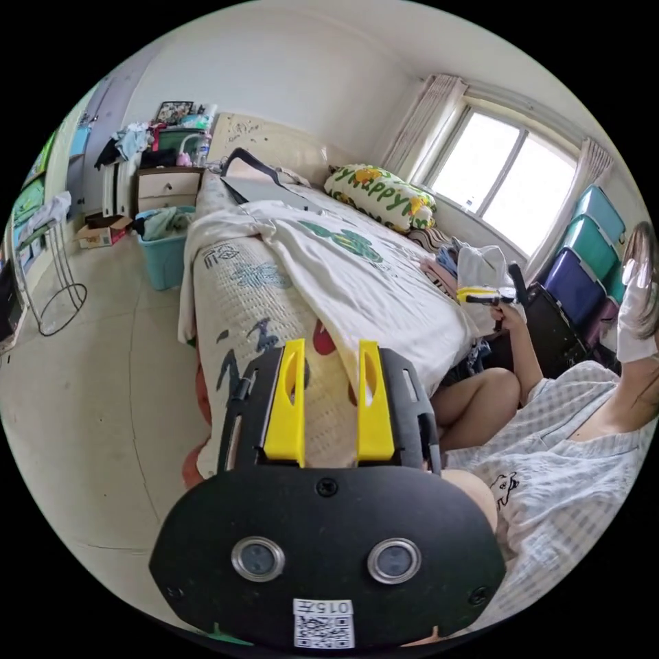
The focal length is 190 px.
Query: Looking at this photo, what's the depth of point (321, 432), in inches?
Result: 5.5
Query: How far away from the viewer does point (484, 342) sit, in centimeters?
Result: 72.4
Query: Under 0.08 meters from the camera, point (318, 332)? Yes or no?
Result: No.
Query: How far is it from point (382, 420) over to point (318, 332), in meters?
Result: 0.129
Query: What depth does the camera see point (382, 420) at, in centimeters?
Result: 7.1
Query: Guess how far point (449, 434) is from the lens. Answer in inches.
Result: 16.9
